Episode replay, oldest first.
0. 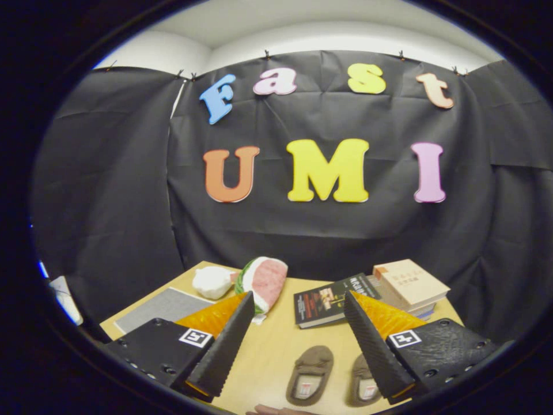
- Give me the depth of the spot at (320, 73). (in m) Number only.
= 0.712
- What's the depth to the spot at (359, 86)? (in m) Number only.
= 0.660
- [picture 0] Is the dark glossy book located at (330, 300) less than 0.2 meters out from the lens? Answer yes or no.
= no
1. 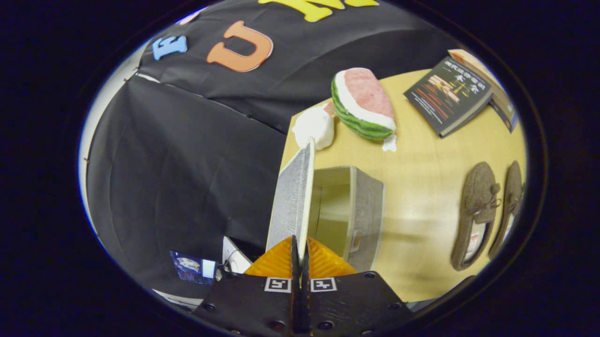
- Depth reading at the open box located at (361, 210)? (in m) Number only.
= 0.206
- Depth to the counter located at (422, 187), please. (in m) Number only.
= 0.256
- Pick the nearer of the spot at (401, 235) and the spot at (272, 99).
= spot at (401, 235)
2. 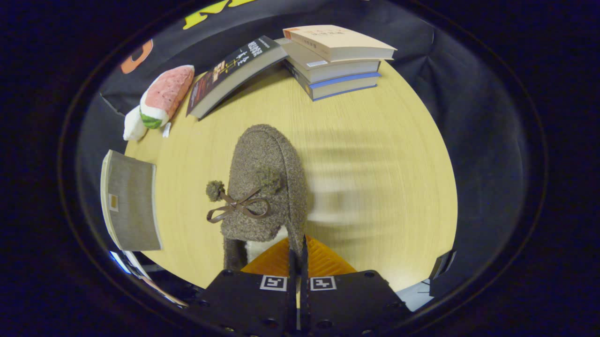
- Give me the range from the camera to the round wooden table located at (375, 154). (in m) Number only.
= 0.221
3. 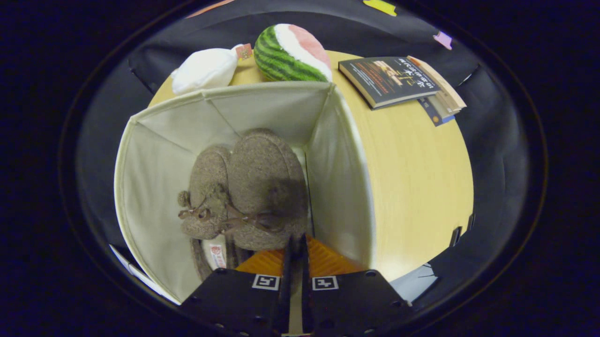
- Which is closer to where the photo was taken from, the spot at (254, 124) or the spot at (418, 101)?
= spot at (254, 124)
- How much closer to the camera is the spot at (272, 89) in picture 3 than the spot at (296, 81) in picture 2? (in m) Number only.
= 0.193
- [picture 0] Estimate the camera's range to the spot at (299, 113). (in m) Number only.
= 0.771
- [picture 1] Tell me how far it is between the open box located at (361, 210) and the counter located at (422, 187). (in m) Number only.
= 0.185
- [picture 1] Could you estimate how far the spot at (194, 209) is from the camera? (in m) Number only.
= 0.766
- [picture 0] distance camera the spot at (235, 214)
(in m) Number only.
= 0.927
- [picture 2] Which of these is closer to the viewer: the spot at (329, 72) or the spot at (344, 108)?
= spot at (329, 72)
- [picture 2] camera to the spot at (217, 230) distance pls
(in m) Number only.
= 0.204
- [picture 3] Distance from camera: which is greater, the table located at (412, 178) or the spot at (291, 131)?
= table located at (412, 178)
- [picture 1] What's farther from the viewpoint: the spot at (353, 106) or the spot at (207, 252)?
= spot at (207, 252)
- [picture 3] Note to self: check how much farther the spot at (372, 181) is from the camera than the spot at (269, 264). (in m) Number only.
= 0.173
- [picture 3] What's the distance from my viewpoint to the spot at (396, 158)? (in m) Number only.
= 0.280
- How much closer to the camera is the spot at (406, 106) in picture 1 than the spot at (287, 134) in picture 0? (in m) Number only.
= 0.473
